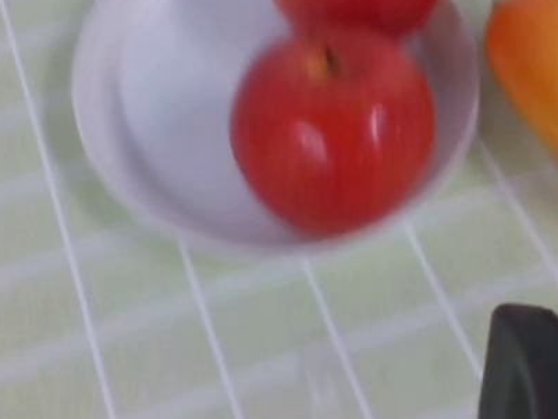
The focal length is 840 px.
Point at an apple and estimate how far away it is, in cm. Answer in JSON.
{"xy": [331, 121], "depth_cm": 30.9}
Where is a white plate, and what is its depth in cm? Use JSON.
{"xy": [171, 35], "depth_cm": 42.1}
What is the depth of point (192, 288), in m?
0.360
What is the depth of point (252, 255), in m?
0.347
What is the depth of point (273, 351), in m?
0.344
